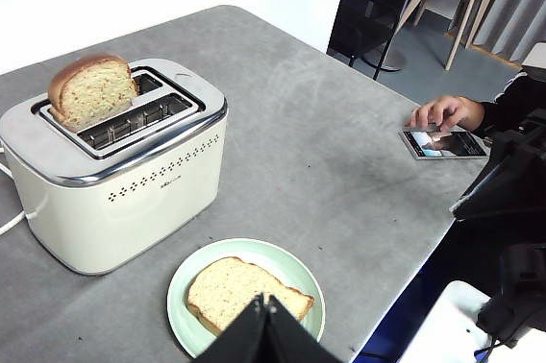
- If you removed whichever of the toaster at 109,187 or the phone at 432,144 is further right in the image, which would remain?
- The toaster
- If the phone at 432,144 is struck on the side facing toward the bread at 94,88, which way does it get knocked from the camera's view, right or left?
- Right
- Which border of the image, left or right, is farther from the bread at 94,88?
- Right
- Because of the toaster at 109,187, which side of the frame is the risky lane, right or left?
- Left
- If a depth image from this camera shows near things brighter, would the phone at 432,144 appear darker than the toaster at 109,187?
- Yes
